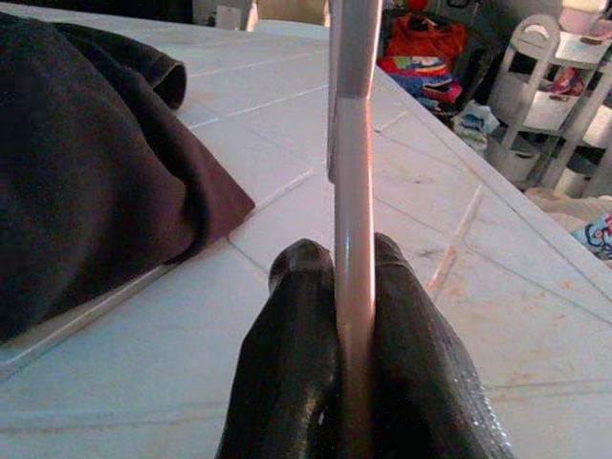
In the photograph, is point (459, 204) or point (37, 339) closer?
point (37, 339)

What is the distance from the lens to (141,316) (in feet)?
0.46

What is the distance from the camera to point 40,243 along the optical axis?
0.11 meters

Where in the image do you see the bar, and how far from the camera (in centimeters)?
(351, 240), 7.0 centimeters

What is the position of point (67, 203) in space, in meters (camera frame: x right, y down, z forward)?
(-0.074, -0.007, 0.119)

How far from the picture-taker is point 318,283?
0.225 ft

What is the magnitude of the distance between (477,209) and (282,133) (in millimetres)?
156

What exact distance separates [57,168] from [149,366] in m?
0.07

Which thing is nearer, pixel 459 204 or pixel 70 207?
pixel 70 207

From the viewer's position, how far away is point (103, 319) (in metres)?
0.14

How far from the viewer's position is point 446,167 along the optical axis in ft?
1.01

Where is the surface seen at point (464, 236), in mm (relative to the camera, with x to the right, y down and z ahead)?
(91, 7, 225)

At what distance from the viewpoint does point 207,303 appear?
15.1 cm

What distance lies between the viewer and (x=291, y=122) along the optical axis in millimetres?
334

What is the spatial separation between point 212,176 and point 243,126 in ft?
0.43

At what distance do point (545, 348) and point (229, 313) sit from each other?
130 mm

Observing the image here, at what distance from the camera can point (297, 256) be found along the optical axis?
0.08m
